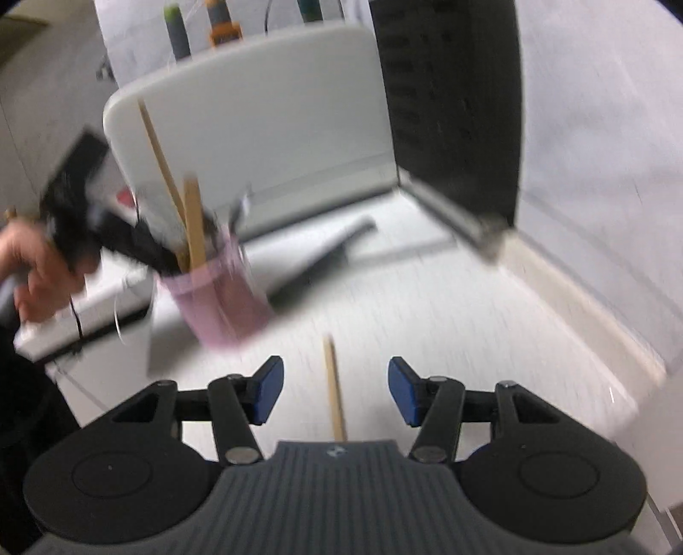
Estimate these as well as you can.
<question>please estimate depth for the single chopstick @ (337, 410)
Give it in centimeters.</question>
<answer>Approximately 23.9 centimeters.</answer>
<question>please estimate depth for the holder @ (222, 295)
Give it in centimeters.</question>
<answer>Approximately 27.0 centimeters.</answer>
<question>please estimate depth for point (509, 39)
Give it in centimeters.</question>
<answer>Approximately 16.8 centimeters.</answer>
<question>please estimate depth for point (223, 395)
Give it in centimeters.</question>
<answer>Approximately 8.1 centimeters.</answer>
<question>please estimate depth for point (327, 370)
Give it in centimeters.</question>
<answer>Approximately 27.1 centimeters.</answer>
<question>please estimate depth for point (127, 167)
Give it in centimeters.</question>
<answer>Approximately 32.7 centimeters.</answer>
